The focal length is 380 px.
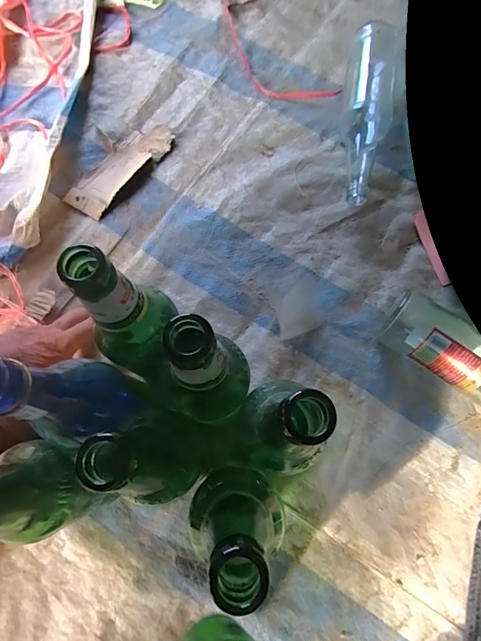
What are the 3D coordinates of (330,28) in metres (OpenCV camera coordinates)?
(0.149, -0.483, 0.632)

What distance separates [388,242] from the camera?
20.06 inches

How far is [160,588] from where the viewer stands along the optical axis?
37.9 centimetres

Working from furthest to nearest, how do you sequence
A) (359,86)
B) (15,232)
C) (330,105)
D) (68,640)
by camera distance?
(330,105), (359,86), (15,232), (68,640)

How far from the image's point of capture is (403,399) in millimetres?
447

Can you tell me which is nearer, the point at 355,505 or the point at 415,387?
the point at 355,505

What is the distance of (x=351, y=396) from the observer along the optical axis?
0.441 metres

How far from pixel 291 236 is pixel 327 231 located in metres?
0.049

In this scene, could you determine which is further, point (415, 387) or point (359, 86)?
point (359, 86)

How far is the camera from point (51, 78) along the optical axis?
590mm

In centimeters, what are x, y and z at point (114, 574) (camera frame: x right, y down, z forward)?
(-12.7, 25.5, 38.4)

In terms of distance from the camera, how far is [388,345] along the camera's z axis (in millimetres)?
464

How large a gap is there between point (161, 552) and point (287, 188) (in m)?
0.465

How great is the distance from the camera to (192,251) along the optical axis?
0.498 meters

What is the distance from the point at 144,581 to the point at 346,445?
25.0cm

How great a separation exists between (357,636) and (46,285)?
508mm

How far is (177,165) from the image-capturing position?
53.9 cm

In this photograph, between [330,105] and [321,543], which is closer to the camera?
[321,543]

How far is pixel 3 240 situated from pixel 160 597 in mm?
441

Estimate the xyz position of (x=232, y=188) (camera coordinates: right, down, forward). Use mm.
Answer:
(-11, -182, 526)

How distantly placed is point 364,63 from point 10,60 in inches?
21.39

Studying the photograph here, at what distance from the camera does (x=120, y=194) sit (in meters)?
0.511

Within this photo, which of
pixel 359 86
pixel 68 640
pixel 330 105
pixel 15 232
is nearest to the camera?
pixel 68 640
